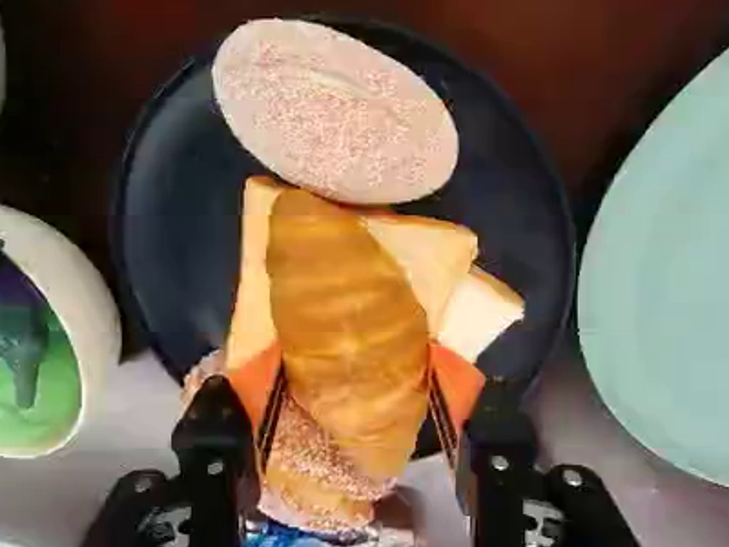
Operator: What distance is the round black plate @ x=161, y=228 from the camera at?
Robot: 25.4 centimeters
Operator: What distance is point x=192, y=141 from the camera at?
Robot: 23.3 centimeters
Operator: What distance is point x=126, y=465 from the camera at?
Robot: 34.0 centimeters
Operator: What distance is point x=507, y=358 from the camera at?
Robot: 24.5 centimeters
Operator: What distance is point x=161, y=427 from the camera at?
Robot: 31.8 centimeters
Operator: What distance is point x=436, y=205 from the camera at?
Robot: 22.5 centimeters
